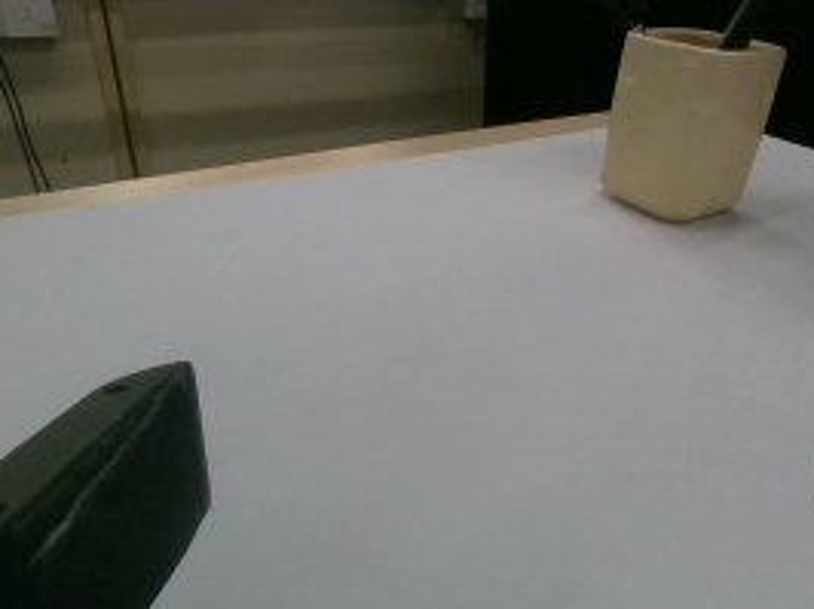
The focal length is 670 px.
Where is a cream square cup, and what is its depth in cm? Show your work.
Location: (696, 90)
Edge pixels: (613, 110), (757, 140)
Size in pixels = √((757 − 613)² + (140 − 110)²) = 147 px
Real size ≈ 9.4 cm
Distance = focal length × real size / size in pixels = 670 × 9.4 / 147 = 42.8 cm
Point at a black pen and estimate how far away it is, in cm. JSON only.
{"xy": [745, 22], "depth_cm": 40.2}
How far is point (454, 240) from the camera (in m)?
0.399
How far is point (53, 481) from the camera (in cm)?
6.2
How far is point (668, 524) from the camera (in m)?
0.222
